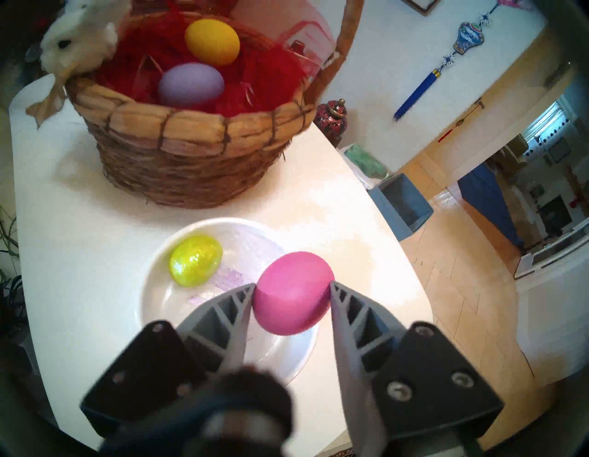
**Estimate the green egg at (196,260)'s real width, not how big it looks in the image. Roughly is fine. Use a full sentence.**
The width across the green egg at (196,260) works out to 0.04 m.

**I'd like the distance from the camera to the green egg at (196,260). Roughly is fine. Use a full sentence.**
The camera depth at the green egg at (196,260) is 0.16 m.

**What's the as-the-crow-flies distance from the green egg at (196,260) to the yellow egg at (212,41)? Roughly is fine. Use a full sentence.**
A straight line from the green egg at (196,260) to the yellow egg at (212,41) would be 0.18 m long.

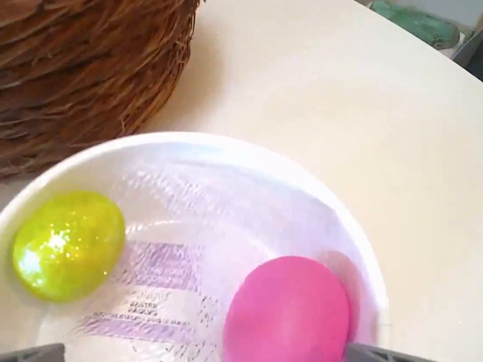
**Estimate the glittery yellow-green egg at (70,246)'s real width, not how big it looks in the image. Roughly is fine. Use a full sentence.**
The width across the glittery yellow-green egg at (70,246) works out to 0.04 m.

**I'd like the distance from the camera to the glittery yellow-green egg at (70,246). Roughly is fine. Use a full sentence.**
The camera depth at the glittery yellow-green egg at (70,246) is 0.14 m.

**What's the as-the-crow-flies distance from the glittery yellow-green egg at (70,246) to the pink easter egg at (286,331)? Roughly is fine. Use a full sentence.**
A straight line from the glittery yellow-green egg at (70,246) to the pink easter egg at (286,331) would be 0.08 m long.

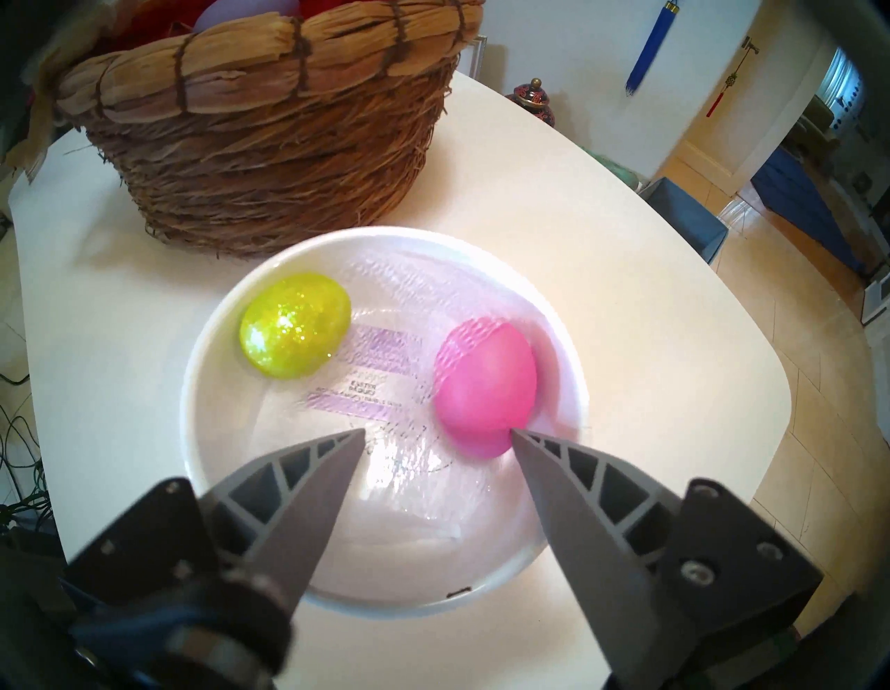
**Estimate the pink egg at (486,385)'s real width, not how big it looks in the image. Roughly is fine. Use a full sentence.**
The width across the pink egg at (486,385) works out to 0.04 m.

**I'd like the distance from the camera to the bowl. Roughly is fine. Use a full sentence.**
The camera depth at the bowl is 0.10 m.

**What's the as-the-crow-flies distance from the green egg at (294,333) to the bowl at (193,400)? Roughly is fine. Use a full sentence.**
A straight line from the green egg at (294,333) to the bowl would be 0.04 m long.

